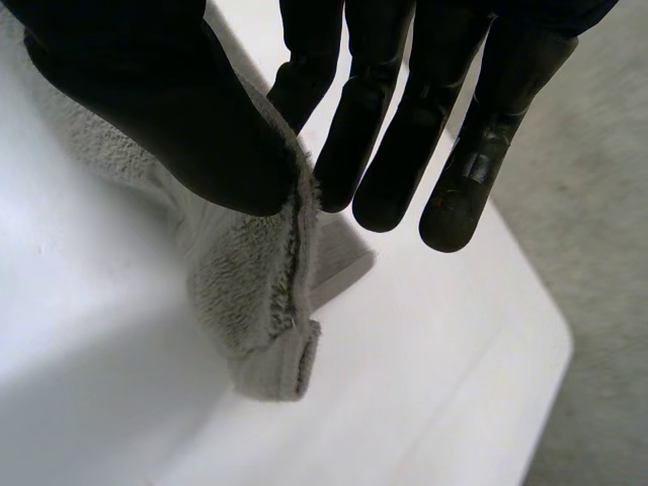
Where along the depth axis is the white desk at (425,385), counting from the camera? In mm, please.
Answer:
about 450 mm
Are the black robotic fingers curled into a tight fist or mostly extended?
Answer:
The fingers are mostly extended.
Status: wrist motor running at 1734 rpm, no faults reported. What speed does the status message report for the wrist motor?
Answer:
The wrist motor is reported to be running at 1734 rpm.
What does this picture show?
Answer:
It shows a black robotic hand at a grey cloth above a white surface.
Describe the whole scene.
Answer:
A black robotic hand reaches in from the top of the view, with its thumb against a grey, fuzzy cloth. The cloth hangs over or rests on a smooth white surface with a rounded corner. A blurry grey floor is visible on the right.
